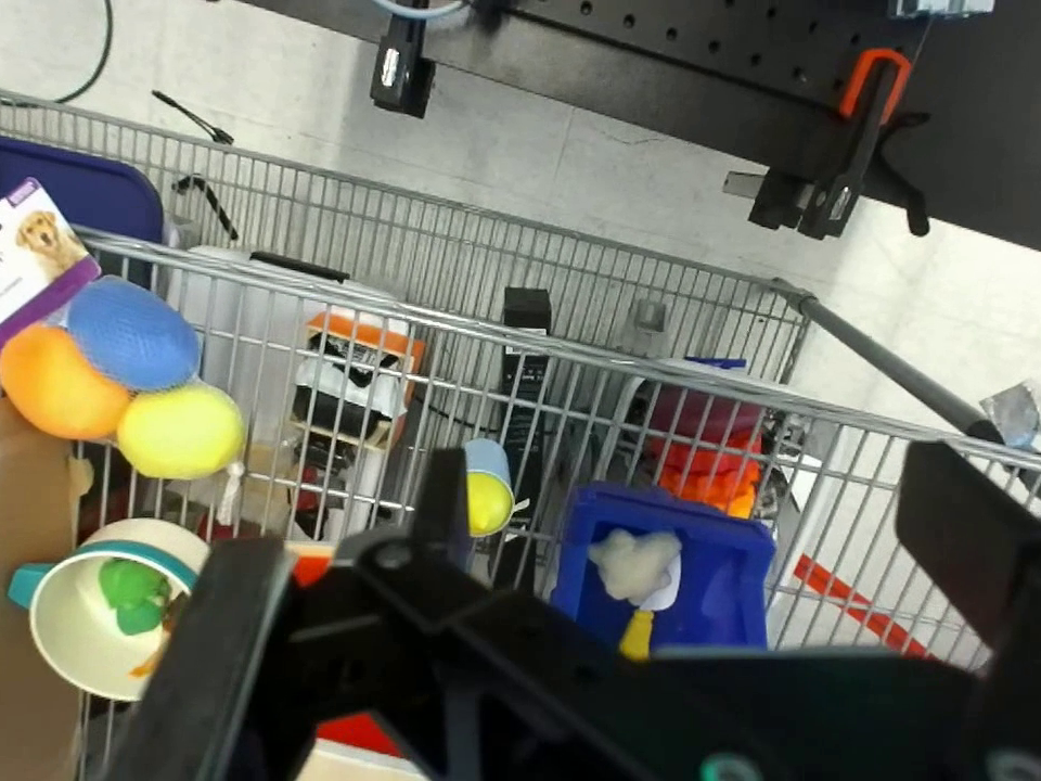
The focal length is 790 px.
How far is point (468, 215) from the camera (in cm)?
121.3
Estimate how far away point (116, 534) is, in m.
0.57
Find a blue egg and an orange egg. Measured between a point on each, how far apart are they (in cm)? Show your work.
Blue egg: at (133, 331), depth ~ 50.0 cm
Orange egg: at (62, 385), depth ~ 50.9 cm
Difference in the image plane ~ 6.1 cm
Depth difference = 50.9 - 50.0 = 0.9 cm
Distance = sqrt(difference in the image plane**2 + depth difference**2) = sqrt(6.1**2 + 0.9**2) = 6.2 cm
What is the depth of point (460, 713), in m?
0.10
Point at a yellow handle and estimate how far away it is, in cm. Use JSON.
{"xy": [639, 634], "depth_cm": 61.9}
